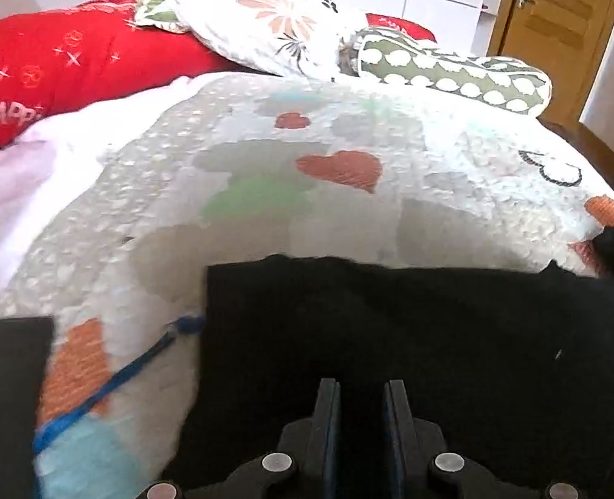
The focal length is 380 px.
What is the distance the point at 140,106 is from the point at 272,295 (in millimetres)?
475

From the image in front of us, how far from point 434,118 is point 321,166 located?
0.256 metres

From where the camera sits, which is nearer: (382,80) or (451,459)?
(451,459)

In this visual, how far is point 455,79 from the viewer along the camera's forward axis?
0.641 meters

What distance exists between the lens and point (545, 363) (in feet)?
0.594

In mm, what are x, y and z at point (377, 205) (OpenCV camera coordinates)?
(65, -41, 343)

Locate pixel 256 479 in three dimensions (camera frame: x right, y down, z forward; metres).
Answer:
(-0.012, 0.047, 0.067)

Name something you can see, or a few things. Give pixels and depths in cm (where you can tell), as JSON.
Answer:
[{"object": "quilted bed", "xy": [340, 198], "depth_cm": 34.9}, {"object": "blue cord", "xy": [115, 386]}, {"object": "black pants", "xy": [425, 356], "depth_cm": 17.7}]

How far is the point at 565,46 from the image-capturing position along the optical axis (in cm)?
212.5

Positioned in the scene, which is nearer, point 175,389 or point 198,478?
point 198,478

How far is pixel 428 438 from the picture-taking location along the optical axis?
0.078 meters

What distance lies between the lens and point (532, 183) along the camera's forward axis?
1.344 ft

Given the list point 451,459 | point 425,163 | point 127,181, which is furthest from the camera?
point 425,163

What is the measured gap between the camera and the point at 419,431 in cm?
8.2

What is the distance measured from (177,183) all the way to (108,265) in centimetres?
12.3

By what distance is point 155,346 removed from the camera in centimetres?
21.4

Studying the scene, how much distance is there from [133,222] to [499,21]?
9.625 ft

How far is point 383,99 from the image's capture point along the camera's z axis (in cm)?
57.2
